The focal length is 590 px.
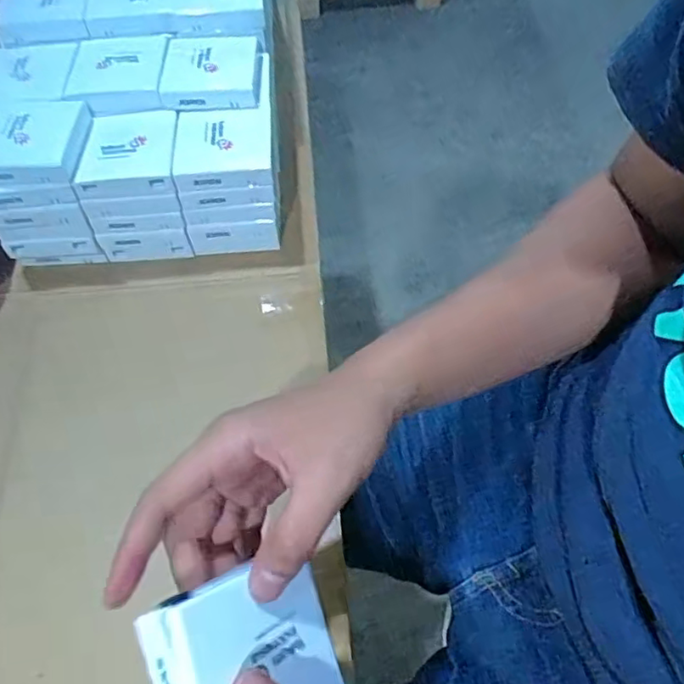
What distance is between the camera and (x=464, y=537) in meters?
0.41

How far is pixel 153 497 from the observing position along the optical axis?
0.906 ft

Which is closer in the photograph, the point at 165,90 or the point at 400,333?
the point at 400,333

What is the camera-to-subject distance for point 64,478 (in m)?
0.56

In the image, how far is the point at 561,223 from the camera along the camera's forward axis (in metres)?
0.40

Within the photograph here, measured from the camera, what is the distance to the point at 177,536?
0.971 ft

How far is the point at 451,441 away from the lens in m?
0.44

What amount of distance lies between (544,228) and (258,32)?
35.7 centimetres

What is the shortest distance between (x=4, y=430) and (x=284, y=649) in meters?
0.41

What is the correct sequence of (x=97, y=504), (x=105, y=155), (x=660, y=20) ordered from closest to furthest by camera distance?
(x=660, y=20)
(x=105, y=155)
(x=97, y=504)

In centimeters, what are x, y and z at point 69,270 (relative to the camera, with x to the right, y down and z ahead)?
(-26.6, -7.0, 57.4)

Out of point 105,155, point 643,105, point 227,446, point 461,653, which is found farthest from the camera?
point 105,155

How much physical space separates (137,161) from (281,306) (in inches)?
7.10

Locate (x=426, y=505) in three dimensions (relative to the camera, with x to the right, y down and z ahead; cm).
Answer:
(6.4, 12.5, 44.9)

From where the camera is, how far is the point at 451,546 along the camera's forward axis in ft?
1.37

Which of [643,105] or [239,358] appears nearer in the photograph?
[643,105]

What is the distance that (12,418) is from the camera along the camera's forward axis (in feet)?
1.81

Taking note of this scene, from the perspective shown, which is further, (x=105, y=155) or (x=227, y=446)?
(x=105, y=155)

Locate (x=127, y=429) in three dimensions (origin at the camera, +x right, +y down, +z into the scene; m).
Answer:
(-0.208, 0.085, 0.570)

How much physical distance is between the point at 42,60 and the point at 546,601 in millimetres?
597

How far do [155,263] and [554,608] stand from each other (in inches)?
17.91

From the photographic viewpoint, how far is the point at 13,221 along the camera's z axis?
518mm

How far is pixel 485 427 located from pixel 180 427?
11.98 inches
